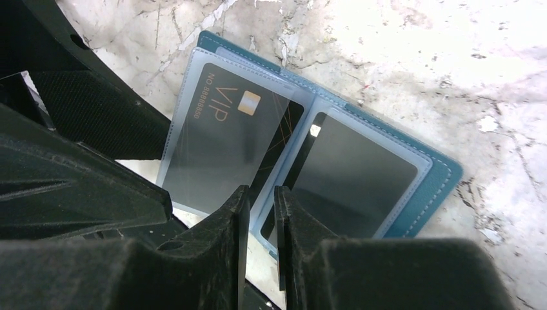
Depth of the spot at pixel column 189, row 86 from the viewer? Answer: 136 millimetres
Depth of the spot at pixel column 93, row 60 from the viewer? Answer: 138 millimetres
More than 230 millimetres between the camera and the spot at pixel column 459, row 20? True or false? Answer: False
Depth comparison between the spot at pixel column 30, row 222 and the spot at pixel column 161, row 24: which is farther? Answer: The spot at pixel column 161, row 24
